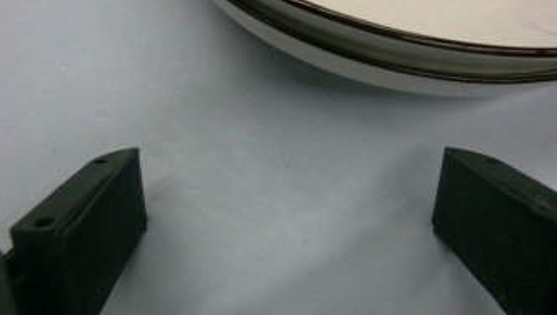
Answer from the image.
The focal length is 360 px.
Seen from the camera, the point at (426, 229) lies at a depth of 103 millimetres.
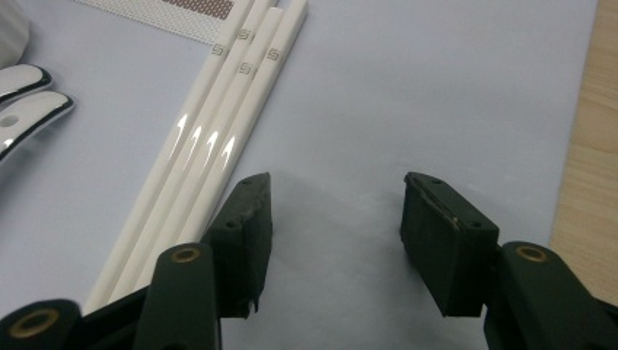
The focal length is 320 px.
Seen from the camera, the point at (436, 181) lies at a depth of 86 millimetres.
